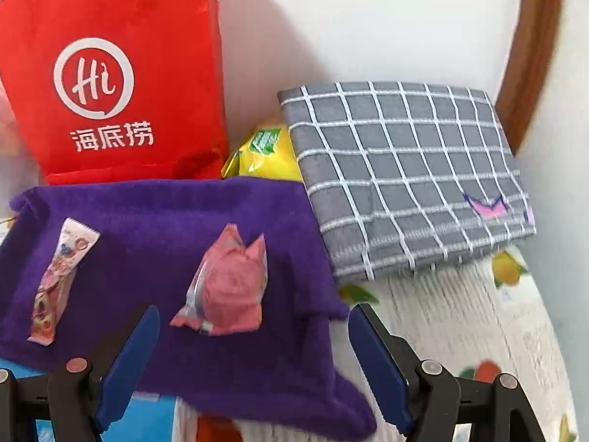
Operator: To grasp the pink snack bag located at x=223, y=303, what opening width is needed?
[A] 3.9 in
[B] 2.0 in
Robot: [B]
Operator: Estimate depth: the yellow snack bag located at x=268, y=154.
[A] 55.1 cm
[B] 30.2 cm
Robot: [B]
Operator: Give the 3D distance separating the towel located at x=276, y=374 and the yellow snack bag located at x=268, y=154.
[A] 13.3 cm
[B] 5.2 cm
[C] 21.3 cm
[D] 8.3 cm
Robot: [C]
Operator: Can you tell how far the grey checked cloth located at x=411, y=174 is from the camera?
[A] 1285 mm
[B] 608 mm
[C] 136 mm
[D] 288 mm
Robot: [D]
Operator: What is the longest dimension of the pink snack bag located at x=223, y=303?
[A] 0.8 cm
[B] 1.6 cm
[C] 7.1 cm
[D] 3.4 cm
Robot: [C]
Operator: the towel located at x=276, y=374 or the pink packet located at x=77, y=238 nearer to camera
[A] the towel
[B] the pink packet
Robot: [A]
